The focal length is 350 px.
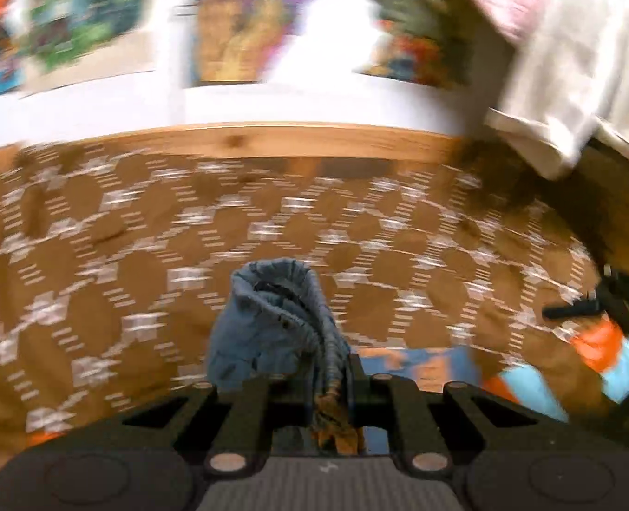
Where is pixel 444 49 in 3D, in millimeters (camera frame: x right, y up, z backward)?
(238, 392, -531)

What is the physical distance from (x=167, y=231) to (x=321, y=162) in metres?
0.271

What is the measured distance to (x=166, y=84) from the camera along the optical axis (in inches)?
18.21

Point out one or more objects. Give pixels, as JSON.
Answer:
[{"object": "waistband", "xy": [280, 314]}]

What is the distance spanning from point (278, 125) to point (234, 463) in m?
0.509

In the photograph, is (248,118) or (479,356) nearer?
(479,356)

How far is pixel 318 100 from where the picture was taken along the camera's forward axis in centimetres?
54.3

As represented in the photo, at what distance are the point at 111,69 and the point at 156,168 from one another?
0.218m

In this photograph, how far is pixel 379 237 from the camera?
0.489 metres

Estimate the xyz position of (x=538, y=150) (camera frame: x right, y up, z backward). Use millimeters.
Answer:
(317, 157, -402)

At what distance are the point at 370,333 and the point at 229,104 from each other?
414 millimetres

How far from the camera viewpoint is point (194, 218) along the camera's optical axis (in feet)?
1.331

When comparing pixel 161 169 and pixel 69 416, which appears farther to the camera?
pixel 161 169

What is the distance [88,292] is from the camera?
0.281 meters

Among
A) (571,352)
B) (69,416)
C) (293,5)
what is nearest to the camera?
(69,416)

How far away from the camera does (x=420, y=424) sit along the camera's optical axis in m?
0.069

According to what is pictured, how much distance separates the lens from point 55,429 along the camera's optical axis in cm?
19.8

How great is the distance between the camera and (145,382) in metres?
0.278
